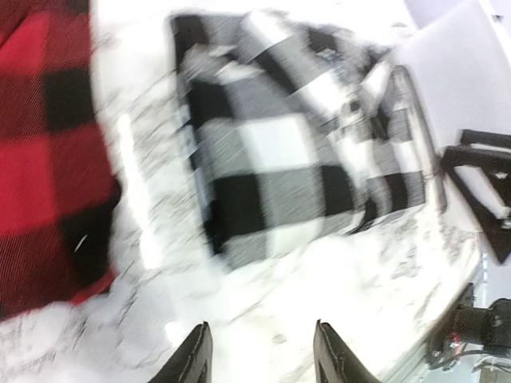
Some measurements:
Would swinging the camera left bring the red-and-black shirt at (x=40, y=159) closer to the middle of the image? -> yes
If this photo were printed across a two-page spread, which page would the red-and-black shirt at (x=40, y=159) be on, right or left? -> left
